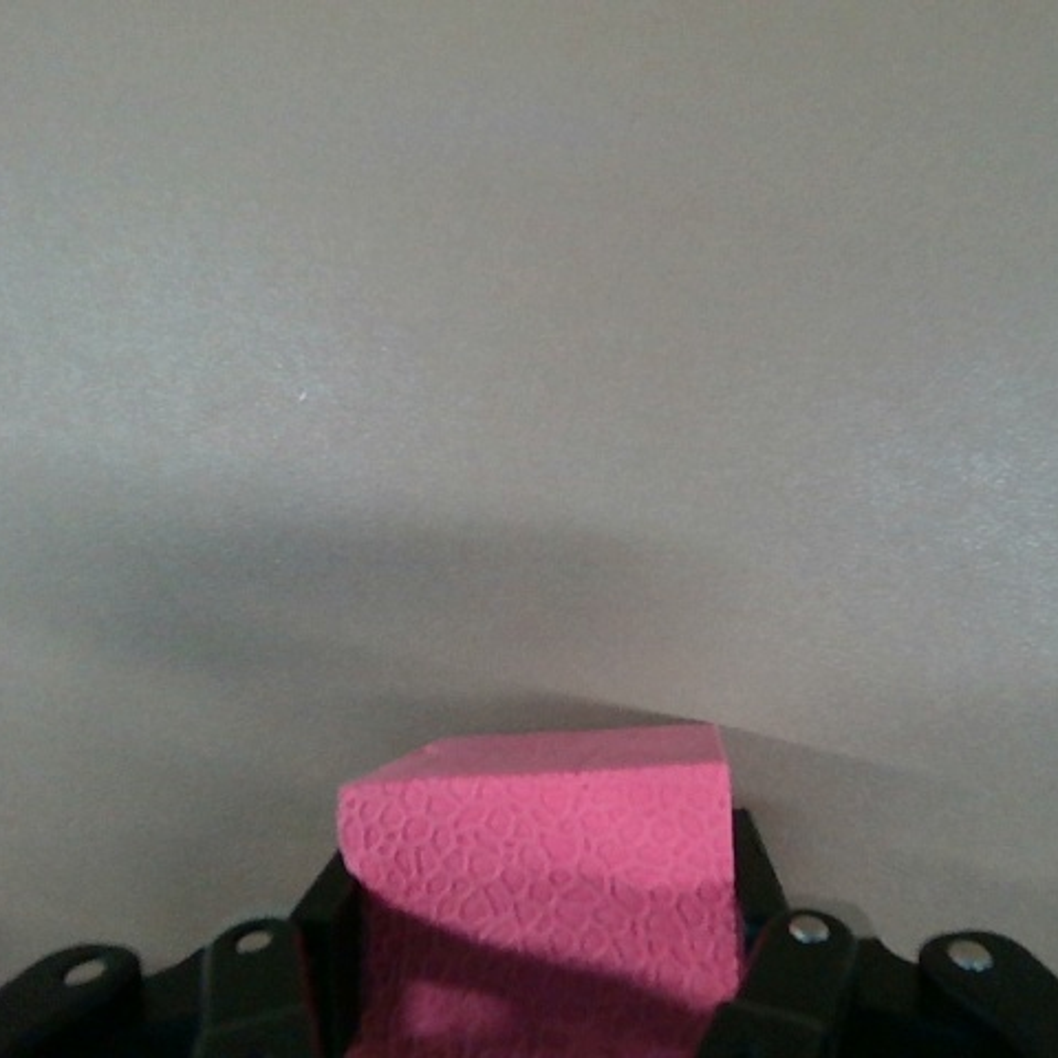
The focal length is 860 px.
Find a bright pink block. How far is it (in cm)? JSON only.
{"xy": [547, 876], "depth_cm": 12.4}
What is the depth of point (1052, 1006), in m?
0.095
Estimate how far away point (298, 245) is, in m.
0.198
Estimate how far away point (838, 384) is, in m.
0.184
